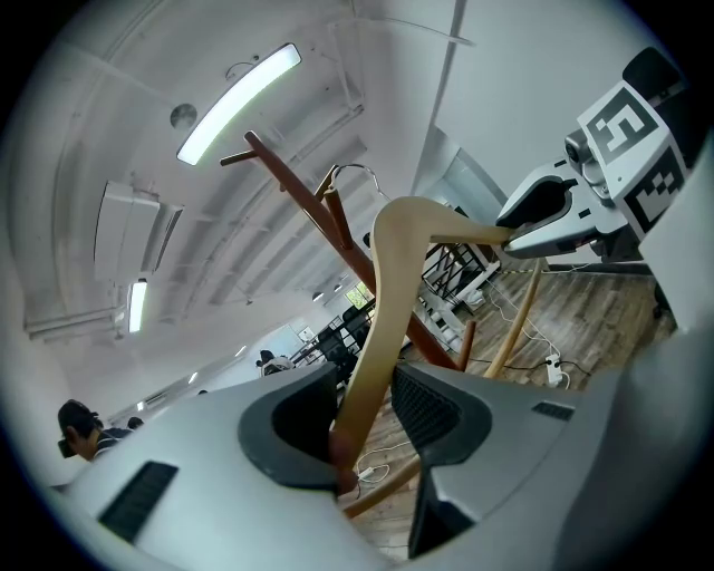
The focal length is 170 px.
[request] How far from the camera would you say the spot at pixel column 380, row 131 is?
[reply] It's roughly 226.8 centimetres from the lens.
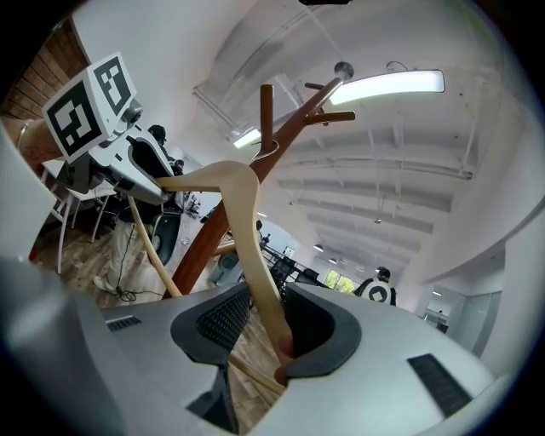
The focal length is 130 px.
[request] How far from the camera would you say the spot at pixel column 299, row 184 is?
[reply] It's roughly 441.3 centimetres from the lens.
